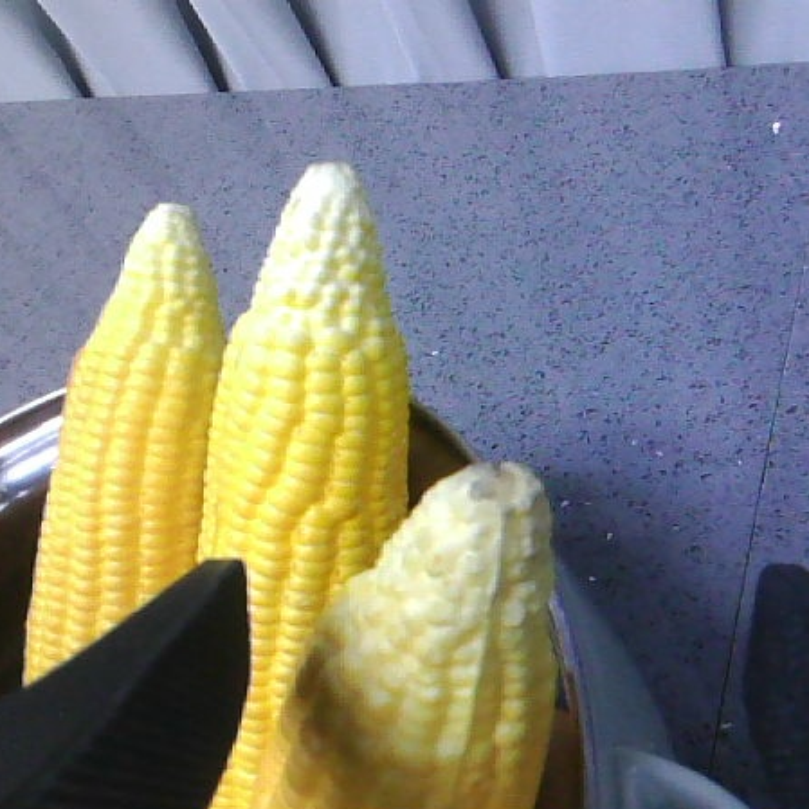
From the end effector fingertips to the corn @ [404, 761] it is 2.7 centimetres.
